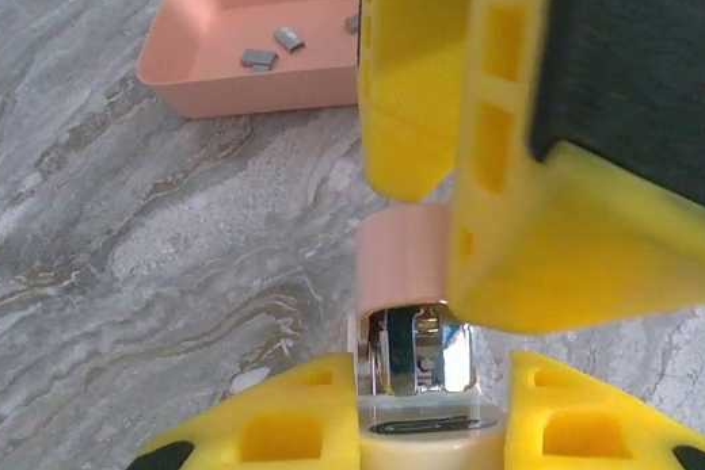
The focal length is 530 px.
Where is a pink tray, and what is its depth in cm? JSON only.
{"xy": [224, 6], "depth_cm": 43.3}
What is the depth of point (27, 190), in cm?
36.5
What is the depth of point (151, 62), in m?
0.361
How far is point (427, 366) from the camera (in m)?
0.081
